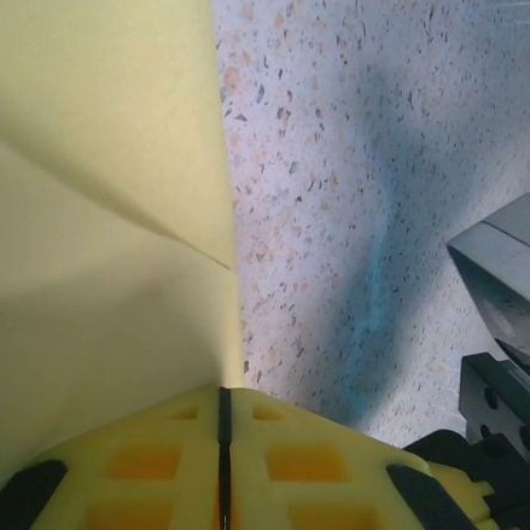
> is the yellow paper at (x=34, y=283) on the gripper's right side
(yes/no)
no
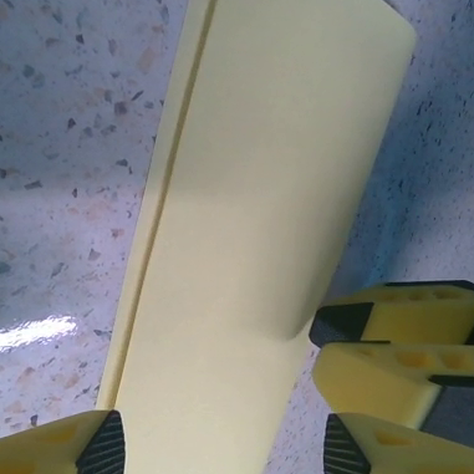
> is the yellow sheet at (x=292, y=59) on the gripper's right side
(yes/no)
yes
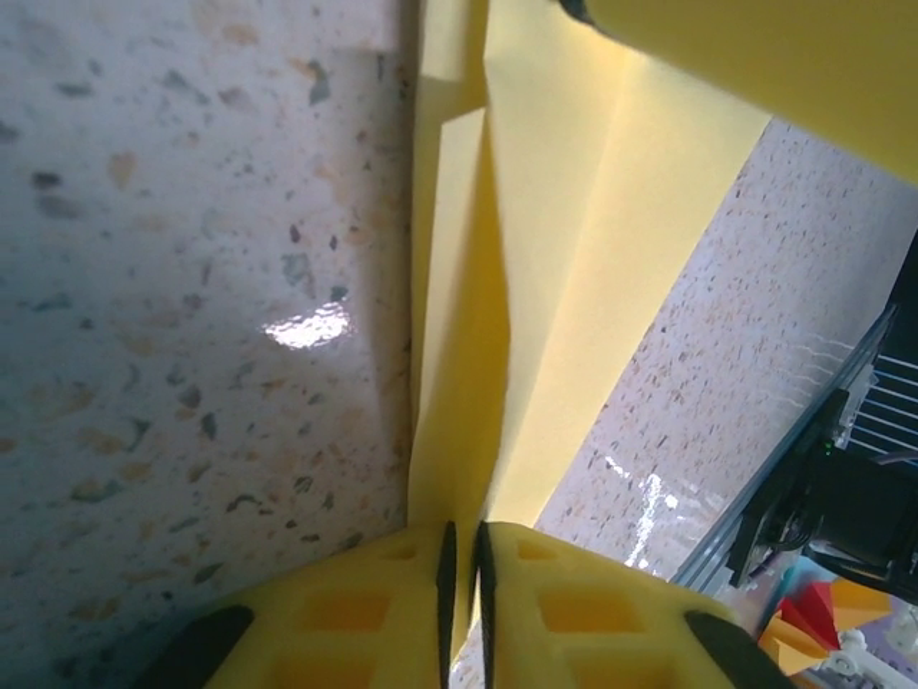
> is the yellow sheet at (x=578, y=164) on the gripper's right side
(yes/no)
yes
